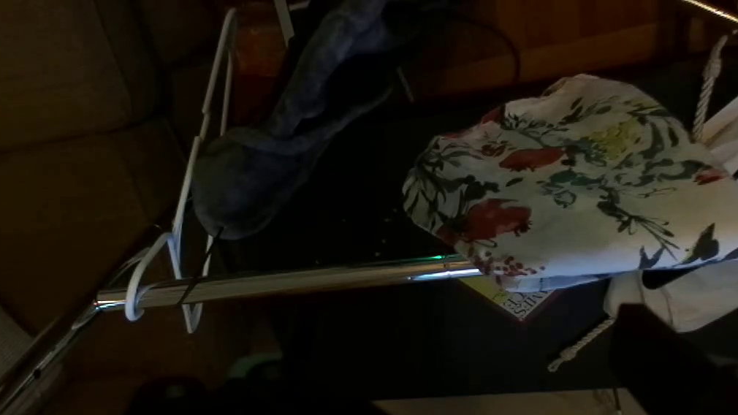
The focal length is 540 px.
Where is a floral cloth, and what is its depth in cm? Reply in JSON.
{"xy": [590, 190], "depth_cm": 40.0}
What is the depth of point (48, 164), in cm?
86.0
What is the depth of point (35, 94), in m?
0.78
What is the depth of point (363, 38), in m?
0.38
